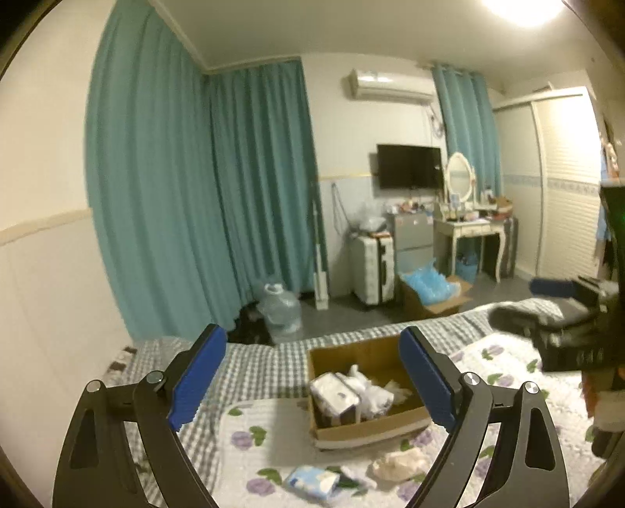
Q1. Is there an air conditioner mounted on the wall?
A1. Yes, high on the wall.

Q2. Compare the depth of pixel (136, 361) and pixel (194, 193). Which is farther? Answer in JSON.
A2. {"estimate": "pixel (194, 193)"}

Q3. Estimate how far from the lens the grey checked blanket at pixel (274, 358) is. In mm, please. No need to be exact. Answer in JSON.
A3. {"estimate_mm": 521}

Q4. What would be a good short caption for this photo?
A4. Gripper above a box on a bed

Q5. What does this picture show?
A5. A gripper's two jaws reach over a bed holding an open cardboard box of white items, in a bedroom with teal curtains, a television and a dressing table.

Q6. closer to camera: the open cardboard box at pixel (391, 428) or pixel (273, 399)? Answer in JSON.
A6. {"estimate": "open cardboard box at pixel (391, 428)"}

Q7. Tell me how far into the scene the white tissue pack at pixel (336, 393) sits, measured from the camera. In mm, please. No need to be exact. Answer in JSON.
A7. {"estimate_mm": 319}

